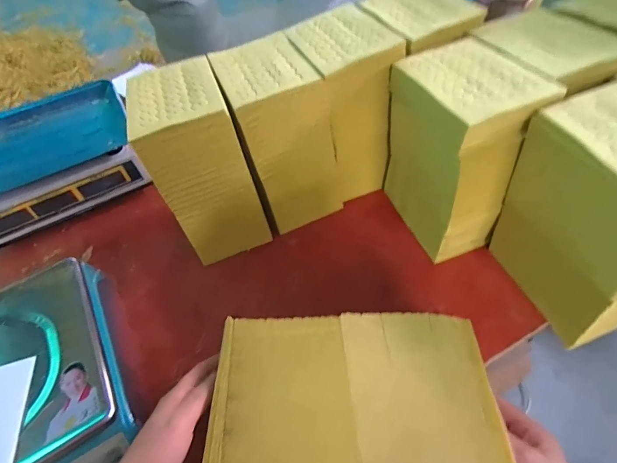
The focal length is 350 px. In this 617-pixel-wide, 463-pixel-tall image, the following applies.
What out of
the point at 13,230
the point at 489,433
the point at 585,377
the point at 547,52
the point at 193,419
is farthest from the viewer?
the point at 585,377

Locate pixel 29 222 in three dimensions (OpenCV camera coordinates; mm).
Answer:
(-473, -14, 587)

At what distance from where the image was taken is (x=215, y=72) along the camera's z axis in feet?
1.566

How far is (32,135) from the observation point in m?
0.635

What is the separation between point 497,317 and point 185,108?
47.8 centimetres

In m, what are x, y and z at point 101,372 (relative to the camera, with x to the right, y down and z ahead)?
(-0.219, 0.149, 0.365)

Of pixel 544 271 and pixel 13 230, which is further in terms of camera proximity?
pixel 13 230

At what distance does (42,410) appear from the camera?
1.151 feet

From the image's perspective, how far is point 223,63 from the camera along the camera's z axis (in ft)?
1.636

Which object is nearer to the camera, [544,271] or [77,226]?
[544,271]

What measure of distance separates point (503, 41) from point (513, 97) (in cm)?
13.0

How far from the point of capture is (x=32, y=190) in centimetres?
55.8

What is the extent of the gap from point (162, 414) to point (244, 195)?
288 mm

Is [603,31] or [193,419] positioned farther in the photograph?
[603,31]

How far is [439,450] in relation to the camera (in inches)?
11.27

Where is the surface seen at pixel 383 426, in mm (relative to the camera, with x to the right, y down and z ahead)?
(65, 170, 301)

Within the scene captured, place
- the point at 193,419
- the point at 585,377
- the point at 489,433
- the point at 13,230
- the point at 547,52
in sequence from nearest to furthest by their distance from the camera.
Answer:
the point at 489,433
the point at 193,419
the point at 547,52
the point at 13,230
the point at 585,377

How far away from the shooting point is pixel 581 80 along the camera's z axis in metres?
0.368

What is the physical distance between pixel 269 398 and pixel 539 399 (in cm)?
120.9

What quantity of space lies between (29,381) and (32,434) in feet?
0.177

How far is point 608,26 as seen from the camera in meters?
0.420

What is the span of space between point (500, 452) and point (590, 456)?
1153mm

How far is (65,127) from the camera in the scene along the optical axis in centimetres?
64.3
